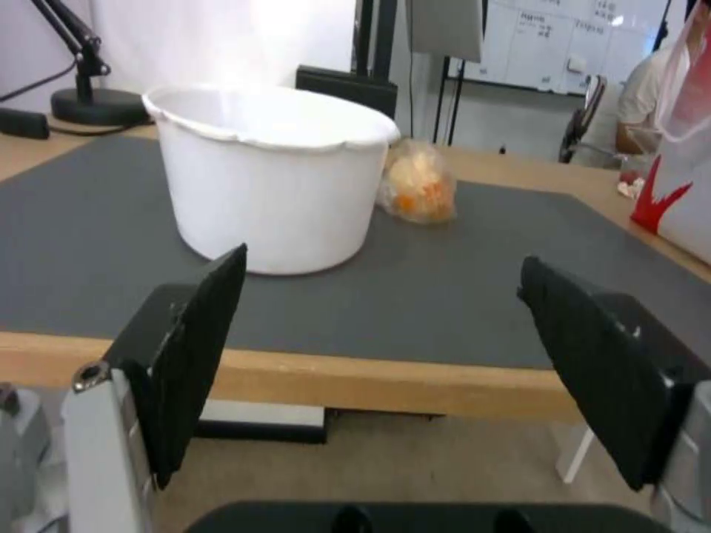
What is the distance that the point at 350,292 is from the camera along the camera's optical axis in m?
0.303

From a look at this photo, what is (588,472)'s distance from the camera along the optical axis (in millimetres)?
1235

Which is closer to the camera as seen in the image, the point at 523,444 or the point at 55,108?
the point at 55,108

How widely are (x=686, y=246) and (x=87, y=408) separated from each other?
647 mm

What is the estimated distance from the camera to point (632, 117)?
6.149 feet

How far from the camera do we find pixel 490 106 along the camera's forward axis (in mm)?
3084

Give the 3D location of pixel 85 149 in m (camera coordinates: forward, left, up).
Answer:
(0.478, 0.364, 0.120)

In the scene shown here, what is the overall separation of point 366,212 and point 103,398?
279 millimetres

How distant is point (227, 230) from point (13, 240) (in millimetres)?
178

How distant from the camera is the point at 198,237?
297mm

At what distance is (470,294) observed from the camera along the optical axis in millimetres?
326

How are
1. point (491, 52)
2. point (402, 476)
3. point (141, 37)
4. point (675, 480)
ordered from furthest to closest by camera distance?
1. point (491, 52)
2. point (402, 476)
3. point (141, 37)
4. point (675, 480)

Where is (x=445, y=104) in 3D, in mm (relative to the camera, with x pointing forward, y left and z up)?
(2972, -747, 1015)

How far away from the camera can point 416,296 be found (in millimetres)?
313

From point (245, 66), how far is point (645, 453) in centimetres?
83.8

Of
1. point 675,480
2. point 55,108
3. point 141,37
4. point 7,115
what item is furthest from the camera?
point 141,37

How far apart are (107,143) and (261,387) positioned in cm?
44.3

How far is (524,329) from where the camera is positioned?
294 mm

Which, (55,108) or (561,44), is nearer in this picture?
(55,108)

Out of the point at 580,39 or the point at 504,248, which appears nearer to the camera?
the point at 504,248

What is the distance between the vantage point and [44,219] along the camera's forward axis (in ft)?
1.048

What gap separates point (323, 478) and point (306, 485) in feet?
0.170

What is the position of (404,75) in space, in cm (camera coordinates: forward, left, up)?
(290.3, -39.4, 117.2)
